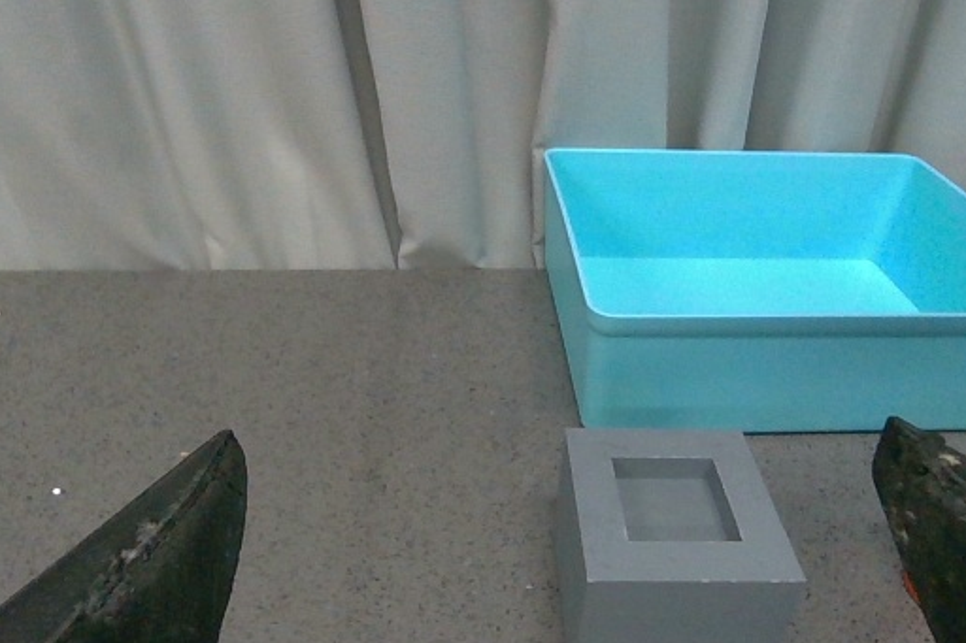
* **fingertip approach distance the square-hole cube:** 13.0 cm
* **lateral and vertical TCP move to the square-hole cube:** 7.1 cm to the right and 18.1 cm down
